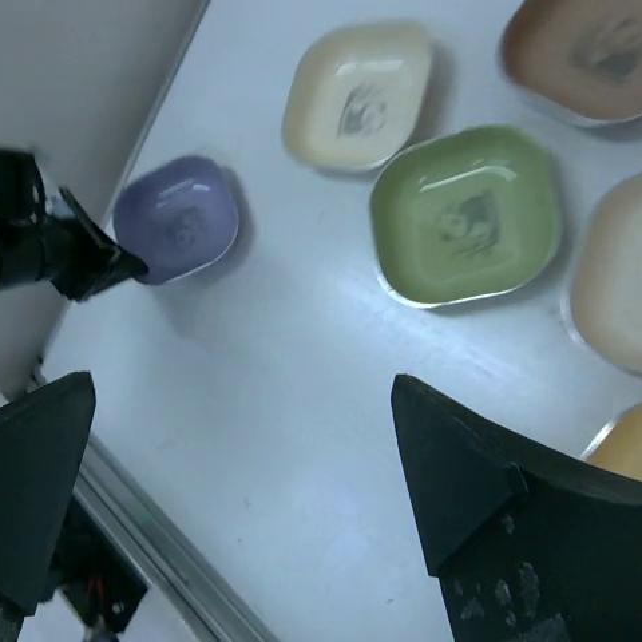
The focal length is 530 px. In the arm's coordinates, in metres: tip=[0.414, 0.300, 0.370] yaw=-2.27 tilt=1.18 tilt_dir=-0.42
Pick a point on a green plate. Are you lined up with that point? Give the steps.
Green plate: pixel (470, 216)
Spot straight below the gripper: (490, 419)
Gap right in the image ≈ 0.001 m
Gap up in the image ≈ 0.173 m
Image right, in the arm's axes = (cos(yaw), sin(yaw)) = (cos(-2.27), sin(-2.27)) = (-0.644, -0.765)
Image up, in the arm's axes = (-sin(yaw), cos(yaw)) = (0.765, -0.644)
Move = gap right · image right + gap up · image up = 0.001 · (-0.644, -0.765) + 0.173 · (0.765, -0.644) = (0.132, -0.112) m
Goal = tip + move = (0.414, 0.300) + (0.132, -0.112) = (0.546, 0.188) m
Length of the move = √(0.132² + (-0.112)²) = 0.173 m
Lined up (within 0.02 m)? 0.173 ≥ 0.02, so no
